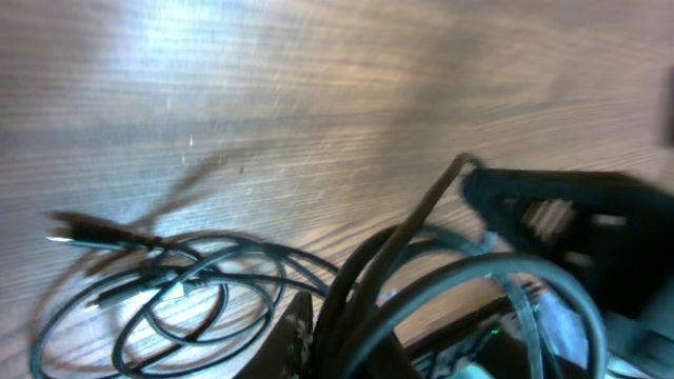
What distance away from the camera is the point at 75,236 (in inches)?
6.97

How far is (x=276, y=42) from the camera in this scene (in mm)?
192

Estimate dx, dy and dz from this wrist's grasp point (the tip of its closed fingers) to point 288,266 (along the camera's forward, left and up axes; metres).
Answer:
(0.170, 0.038, -0.026)

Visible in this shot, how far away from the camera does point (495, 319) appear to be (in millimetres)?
474

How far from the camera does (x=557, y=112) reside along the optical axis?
0.390 meters

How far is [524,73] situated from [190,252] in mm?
332

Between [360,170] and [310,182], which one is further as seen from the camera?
[360,170]

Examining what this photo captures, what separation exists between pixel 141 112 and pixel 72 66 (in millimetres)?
32

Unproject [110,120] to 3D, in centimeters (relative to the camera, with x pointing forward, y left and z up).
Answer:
(16.5, 11.1, 3.4)

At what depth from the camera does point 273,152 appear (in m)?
0.219

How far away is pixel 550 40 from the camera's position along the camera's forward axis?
32.8cm

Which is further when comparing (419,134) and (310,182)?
(419,134)

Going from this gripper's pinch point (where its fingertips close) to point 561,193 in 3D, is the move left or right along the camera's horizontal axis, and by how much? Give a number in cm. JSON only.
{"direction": "right", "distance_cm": 10.8}

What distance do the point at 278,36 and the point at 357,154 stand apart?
10.0 centimetres

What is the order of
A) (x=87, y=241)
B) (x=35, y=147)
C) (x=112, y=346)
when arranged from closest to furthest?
1. (x=35, y=147)
2. (x=87, y=241)
3. (x=112, y=346)

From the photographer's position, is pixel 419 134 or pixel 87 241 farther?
pixel 419 134

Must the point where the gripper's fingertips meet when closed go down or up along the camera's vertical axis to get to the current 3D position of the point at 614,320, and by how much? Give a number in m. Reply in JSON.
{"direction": "down", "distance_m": 0.022}

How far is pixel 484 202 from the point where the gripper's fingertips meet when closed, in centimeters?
12.4

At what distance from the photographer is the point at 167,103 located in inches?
6.91

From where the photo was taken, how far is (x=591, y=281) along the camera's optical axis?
0.513ft

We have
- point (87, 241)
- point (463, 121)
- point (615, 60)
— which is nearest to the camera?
point (87, 241)

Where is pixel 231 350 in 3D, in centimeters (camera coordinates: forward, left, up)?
(26.8, 8.4, -12.6)

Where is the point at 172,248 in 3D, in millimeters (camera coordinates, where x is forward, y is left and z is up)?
(209, 102, -36)

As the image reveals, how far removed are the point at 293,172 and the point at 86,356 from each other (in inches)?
6.68

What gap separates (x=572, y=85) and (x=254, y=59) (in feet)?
1.211

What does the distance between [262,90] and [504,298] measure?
48.5 centimetres

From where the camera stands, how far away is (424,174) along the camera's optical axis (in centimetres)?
30.8
